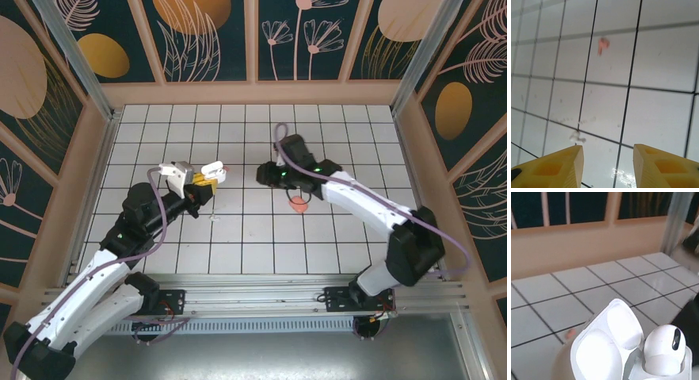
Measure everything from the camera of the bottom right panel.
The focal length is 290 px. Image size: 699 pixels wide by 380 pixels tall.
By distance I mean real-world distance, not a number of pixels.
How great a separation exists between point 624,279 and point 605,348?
665mm

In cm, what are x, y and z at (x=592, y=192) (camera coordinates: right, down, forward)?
(-2.7, -21.8, 70.7)

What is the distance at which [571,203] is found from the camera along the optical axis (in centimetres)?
68.9

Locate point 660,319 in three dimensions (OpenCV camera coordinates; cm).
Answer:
(12.2, 7.3, 62.0)

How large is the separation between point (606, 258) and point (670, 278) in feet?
0.620

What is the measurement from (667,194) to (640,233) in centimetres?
14.1

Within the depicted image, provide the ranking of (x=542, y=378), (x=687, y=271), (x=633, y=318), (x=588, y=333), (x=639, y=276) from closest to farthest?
(x=588, y=333) → (x=633, y=318) → (x=542, y=378) → (x=639, y=276) → (x=687, y=271)

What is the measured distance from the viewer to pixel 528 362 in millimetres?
470

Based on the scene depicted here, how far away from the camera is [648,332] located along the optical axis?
1.883ft

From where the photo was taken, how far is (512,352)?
1.593 feet

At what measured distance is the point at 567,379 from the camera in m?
0.069

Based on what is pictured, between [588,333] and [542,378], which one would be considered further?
[542,378]

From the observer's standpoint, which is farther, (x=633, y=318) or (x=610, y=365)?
(x=633, y=318)

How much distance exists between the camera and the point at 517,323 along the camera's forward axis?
54.8 centimetres

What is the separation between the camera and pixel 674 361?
95 mm

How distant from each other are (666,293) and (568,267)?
262mm

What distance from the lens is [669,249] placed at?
3.159 feet

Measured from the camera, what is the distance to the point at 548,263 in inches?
28.53

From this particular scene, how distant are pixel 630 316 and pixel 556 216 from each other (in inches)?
23.69

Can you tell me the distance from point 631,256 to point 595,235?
172 mm

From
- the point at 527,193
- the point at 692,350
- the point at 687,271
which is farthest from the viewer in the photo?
the point at 687,271

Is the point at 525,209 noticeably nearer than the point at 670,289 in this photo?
Yes

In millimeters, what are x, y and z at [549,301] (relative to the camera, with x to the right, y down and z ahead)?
(-115, 34, 621)
